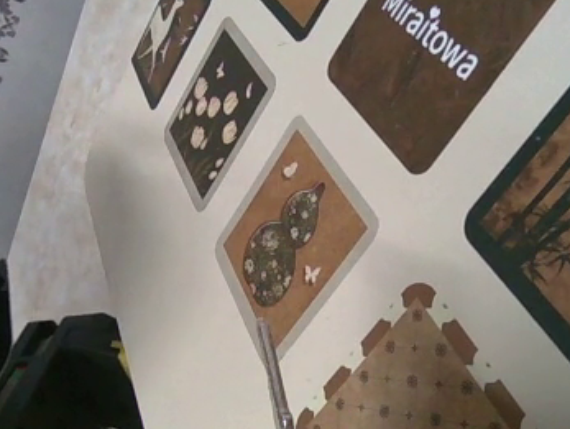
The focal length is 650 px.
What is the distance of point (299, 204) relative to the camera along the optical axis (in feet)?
0.426

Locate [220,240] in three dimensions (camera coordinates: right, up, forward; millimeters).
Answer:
(-15, -6, 150)

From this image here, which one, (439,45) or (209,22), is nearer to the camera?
(439,45)

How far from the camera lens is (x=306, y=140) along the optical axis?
13.3 cm

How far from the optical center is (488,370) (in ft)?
0.283

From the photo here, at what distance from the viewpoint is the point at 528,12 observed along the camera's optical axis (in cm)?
9.6

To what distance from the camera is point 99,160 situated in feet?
0.750

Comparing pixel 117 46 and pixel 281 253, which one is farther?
pixel 117 46

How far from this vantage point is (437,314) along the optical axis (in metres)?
0.096

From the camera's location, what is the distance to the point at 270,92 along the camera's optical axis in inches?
5.83

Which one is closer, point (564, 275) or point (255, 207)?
point (564, 275)

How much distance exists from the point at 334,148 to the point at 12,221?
24.64 inches

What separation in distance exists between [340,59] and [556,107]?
0.051 metres

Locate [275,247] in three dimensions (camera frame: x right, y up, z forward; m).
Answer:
(-0.002, -0.007, 0.133)

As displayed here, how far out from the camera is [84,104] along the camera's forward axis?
531mm

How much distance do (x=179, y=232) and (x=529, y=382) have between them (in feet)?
0.350

